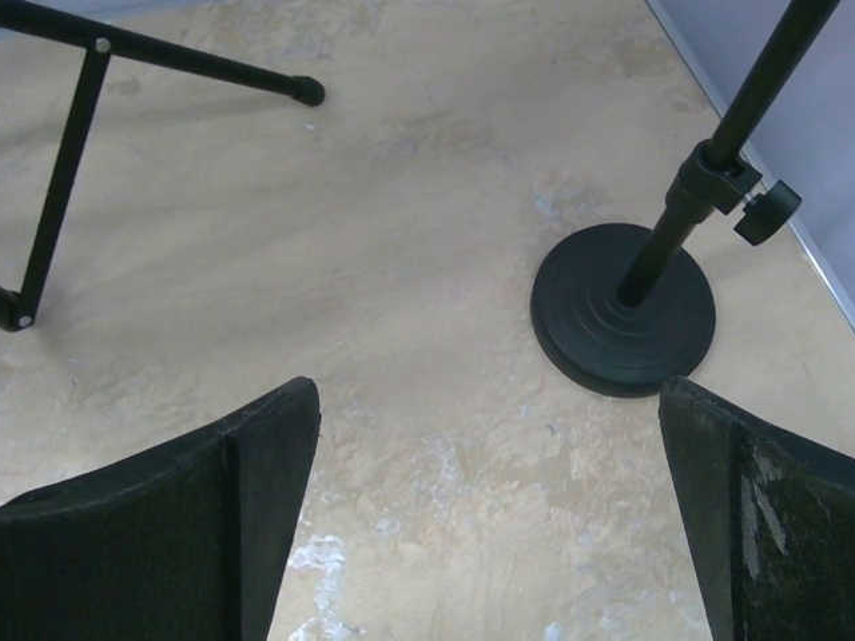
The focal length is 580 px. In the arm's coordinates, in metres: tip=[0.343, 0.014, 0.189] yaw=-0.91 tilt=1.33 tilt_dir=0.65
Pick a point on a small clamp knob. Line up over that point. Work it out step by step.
Small clamp knob: pixel (774, 206)
Spot straight below the gripper: (482, 499)
Gap right in the picture ≈ 0.108 m
Gap up in the picture ≈ 0.085 m
Picture right, in the arm's axes = (cos(yaw), sin(yaw)) = (cos(-0.91), sin(-0.91)) = (0.614, -0.790)
Picture up, in the arm's axes = (-sin(yaw), cos(yaw)) = (0.790, 0.614)
Move = gap right × picture right + gap up × picture up = 0.108 × (0.614, -0.790) + 0.085 × (0.790, 0.614) = (0.133, -0.033) m
New position = tip + move = (0.343, 0.014) + (0.133, -0.033) = (0.476, -0.019) m
Length of the move = √(0.133² + (-0.033)²) = 0.137 m
Lined up before the move (within 0.02 m)? 0.137 ≥ 0.02, so no
